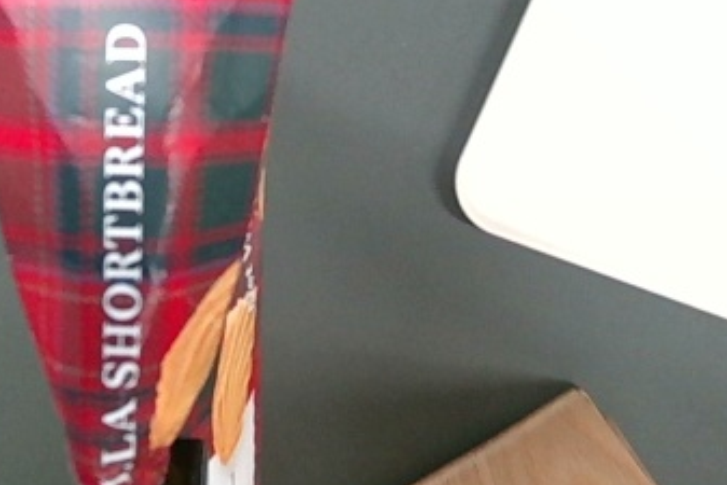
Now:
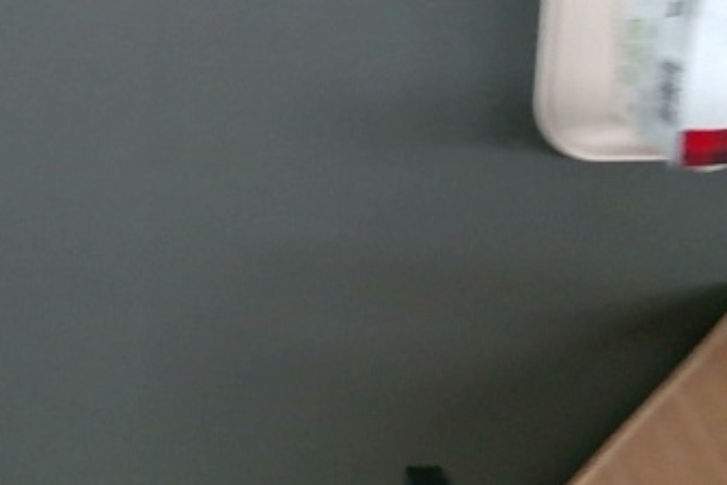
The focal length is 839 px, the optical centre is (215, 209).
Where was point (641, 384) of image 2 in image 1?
[453, 446]
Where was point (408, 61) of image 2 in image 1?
[365, 85]
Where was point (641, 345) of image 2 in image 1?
[466, 411]
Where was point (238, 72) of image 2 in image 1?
hidden
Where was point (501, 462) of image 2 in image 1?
[308, 480]
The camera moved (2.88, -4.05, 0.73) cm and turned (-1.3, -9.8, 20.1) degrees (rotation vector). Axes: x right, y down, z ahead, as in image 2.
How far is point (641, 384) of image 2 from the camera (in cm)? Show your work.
In image 1: (453, 446)
Lens distortion: small
With the camera's turn undone = (453, 446) rotated by (1.3, 9.8, -20.1) degrees = (684, 314)
Disparity in y = 314 - 384 = -70 px
Pixels from centre = 314 - 209 = 105 px
Depth = (focal length × move down - pixels from centre × move ahead) / disparity = (839 × (-4.05) - 105 × 0.73) / (-70) = (-3397.95 - 76.65) / (-70) = -3474.6 / (-70) = 49.6 cm
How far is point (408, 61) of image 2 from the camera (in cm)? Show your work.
In image 1: (365, 85)
Lens distortion: small
With the camera's turn undone = (365, 85) rotated by (1.3, 9.8, -20.1) degrees = (458, -12)
Disparity in y = -12 - 61 = -73 px
Pixels from centre = -12 - 209 = -221 px
Depth = (focal length × move down - pixels from centre × move ahead) / disparity = (839 × (-4.05) - (-221) × 0.73) / (-73) = (-3397.95 - (-161.33)) / (-73) = -3236.62 / (-73) = 44.3 cm
